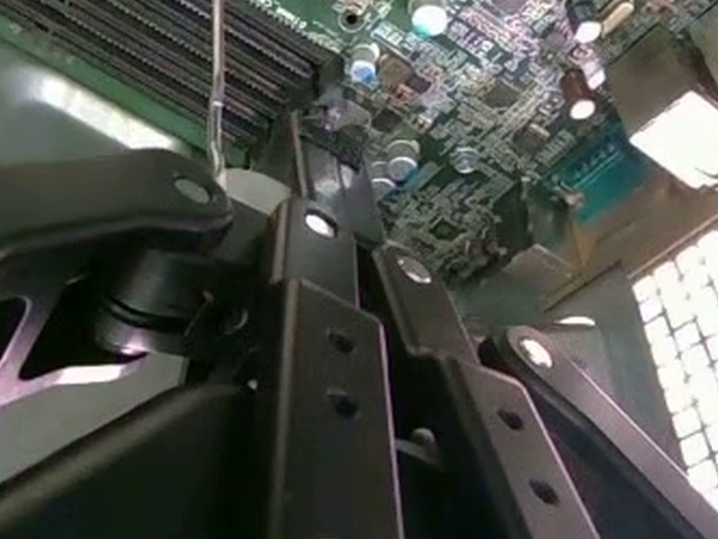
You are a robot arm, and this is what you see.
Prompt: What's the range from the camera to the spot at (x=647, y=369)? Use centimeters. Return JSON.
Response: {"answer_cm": 20.0}

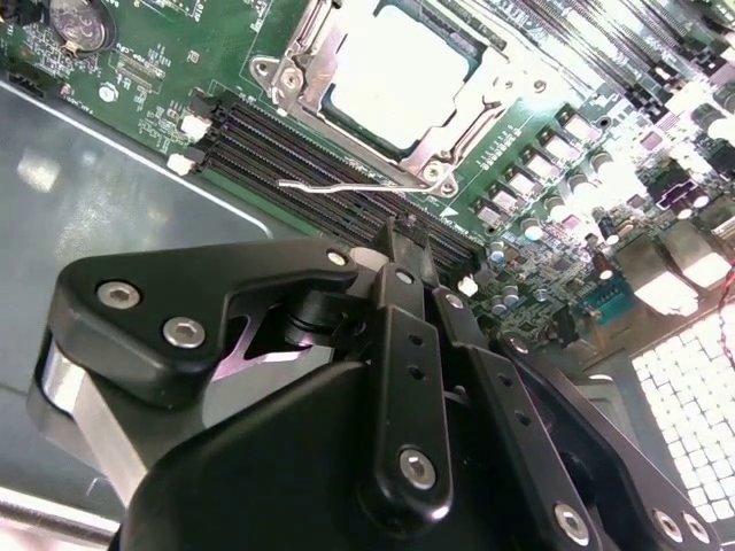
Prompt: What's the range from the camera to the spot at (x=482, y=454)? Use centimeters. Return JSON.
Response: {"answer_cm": 8.0}

